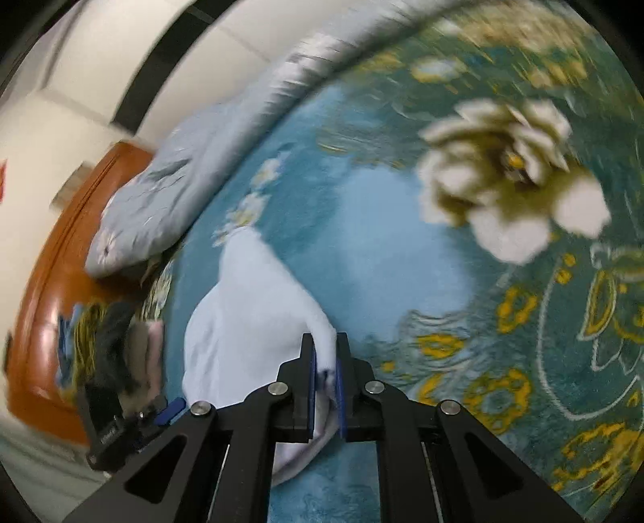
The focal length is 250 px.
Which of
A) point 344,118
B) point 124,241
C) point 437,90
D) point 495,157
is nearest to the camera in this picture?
point 495,157

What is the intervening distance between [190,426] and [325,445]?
0.442 feet

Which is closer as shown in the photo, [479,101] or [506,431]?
[506,431]

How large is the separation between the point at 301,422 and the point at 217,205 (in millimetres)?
584

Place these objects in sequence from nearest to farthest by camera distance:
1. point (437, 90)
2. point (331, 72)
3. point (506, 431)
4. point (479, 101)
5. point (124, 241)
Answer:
point (506, 431) < point (479, 101) < point (437, 90) < point (331, 72) < point (124, 241)

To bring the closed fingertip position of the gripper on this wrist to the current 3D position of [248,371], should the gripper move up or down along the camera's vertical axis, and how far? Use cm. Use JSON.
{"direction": "down", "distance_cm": 3.9}

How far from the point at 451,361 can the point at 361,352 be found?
6.3cm

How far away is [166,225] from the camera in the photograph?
650 mm

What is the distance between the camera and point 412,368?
0.14 metres

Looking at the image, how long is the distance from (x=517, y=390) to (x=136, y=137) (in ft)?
7.70

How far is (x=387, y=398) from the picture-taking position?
0.235 feet

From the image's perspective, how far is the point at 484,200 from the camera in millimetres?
135

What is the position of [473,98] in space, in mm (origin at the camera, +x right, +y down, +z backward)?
(150, -176, -160)

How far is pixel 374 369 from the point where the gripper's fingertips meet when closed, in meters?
0.05

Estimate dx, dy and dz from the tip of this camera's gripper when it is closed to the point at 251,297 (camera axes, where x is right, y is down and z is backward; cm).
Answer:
(-5.8, -1.9, -6.8)

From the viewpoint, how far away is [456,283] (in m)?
0.14

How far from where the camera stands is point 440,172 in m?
0.17

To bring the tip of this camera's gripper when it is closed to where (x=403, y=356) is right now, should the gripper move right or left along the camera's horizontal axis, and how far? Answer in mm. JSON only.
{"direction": "right", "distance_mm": 50}

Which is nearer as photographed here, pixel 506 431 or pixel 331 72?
pixel 506 431

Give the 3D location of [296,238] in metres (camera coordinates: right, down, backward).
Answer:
(-0.027, -0.041, -0.267)

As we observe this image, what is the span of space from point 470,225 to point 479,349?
0.08m

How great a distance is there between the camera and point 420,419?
0.07 metres

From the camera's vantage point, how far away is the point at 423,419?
64mm

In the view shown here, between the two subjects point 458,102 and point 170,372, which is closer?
point 458,102

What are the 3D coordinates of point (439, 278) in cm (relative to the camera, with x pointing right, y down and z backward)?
(7.5, 0.1, -14.4)

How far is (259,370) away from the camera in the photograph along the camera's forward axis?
0.17m

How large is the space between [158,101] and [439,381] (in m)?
2.13
